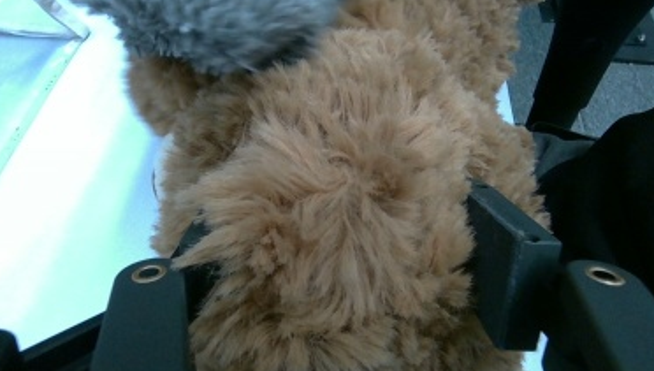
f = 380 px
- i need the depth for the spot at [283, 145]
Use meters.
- ~0.078 m.
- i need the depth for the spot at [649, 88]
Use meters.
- ~1.101 m.
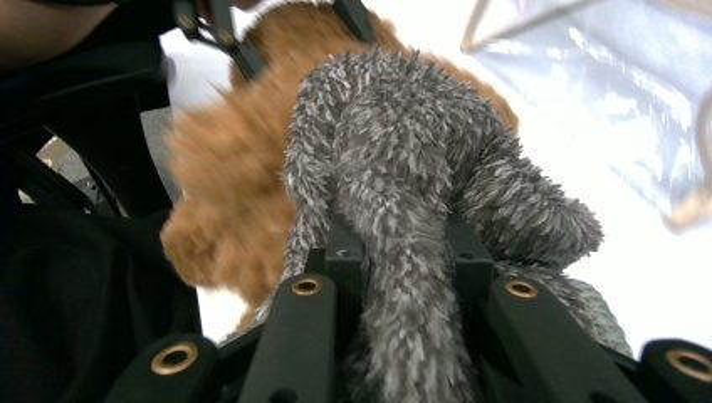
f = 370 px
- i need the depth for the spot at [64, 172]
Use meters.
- ~1.373 m.
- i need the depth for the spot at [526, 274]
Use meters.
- ~0.093 m.
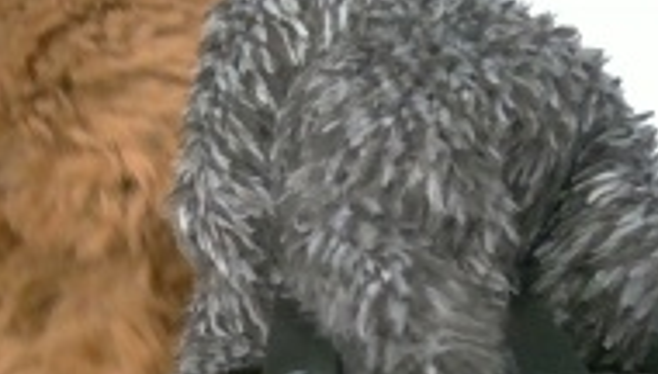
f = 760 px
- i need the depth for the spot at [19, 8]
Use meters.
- ~0.174 m.
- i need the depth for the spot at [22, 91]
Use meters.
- ~0.170 m.
